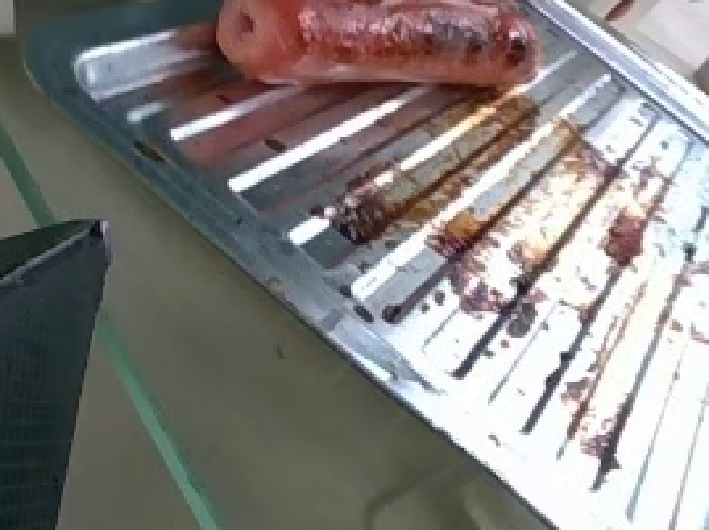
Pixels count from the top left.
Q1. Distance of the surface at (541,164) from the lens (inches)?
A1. 11.3

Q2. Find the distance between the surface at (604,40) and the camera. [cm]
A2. 37.5

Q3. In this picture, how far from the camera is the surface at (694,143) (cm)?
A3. 35.8

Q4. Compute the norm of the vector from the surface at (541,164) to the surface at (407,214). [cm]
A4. 6.7

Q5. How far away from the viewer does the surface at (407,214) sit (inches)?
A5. 9.3

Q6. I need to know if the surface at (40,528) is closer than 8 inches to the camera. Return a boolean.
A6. true

